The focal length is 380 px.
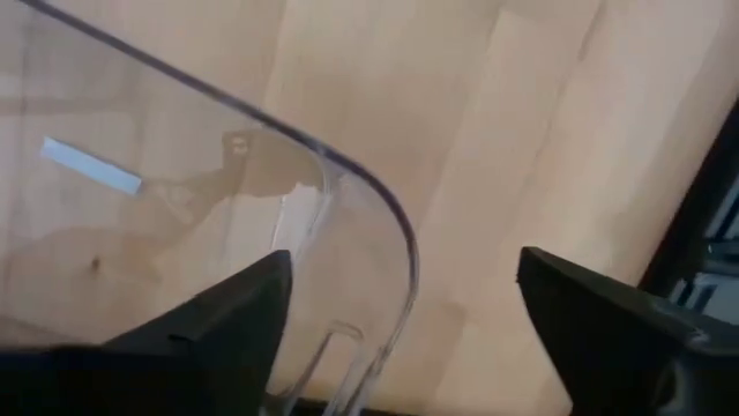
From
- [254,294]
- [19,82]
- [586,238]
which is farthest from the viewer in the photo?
[586,238]

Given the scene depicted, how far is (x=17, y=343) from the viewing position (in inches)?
7.36

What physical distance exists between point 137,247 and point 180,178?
0.041 metres

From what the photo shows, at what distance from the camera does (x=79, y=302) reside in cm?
18.6

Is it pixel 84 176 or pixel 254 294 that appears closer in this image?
pixel 254 294

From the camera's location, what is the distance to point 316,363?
214 mm

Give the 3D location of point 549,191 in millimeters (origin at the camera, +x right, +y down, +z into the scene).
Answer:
(100, -9, 207)

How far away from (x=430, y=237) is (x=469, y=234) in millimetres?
22

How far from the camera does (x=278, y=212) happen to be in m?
0.189

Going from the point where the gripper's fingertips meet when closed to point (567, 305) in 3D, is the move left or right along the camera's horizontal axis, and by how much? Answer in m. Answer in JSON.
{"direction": "right", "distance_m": 0.035}

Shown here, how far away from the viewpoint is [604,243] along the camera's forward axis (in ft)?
0.724

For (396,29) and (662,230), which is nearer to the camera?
(396,29)

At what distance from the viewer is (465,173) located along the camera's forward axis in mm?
197

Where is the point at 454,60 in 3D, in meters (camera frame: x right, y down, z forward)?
(0.042, -0.071, 0.182)

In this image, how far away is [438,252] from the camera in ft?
0.679

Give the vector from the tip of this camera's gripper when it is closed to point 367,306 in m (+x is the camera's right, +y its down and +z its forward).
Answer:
(-0.010, 0.036, 0.100)

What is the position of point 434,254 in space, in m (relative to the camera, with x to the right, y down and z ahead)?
(0.037, 0.026, 0.207)

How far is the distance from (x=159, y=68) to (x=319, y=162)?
0.081 metres

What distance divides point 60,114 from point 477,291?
0.732 feet

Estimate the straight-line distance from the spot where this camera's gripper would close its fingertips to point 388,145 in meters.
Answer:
0.093

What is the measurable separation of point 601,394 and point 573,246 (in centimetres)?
16.0

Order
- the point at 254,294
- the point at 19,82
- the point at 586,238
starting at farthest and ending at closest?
the point at 586,238, the point at 19,82, the point at 254,294

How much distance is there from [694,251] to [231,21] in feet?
0.895

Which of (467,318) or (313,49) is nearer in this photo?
(313,49)

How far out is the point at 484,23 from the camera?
0.179m

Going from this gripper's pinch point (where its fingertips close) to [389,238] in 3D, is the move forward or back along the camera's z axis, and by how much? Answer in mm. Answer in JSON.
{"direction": "forward", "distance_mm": 91}

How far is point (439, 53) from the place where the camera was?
0.589 ft
